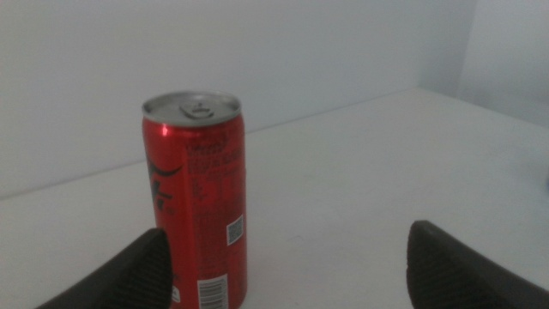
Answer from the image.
The Euclidean distance from the can at 196,197 to the spot at pixel 105,13 measures 259 mm.
The Euclidean distance from the spot at pixel 338,265 to the spot at pixel 39,136 measures 318 mm.
The Euclidean distance from the spot at pixel 74,57 to the spot at pixel 148,121 measures 233 mm.
The Euclidean distance from the spot at pixel 482,24 to the spot at pixel 34,258 measures 789 mm.
The distance between the camera and the can at 196,197 comes out to 217 mm.
As for the spot at pixel 338,265 and the spot at pixel 39,136, the farther away is the spot at pixel 39,136.
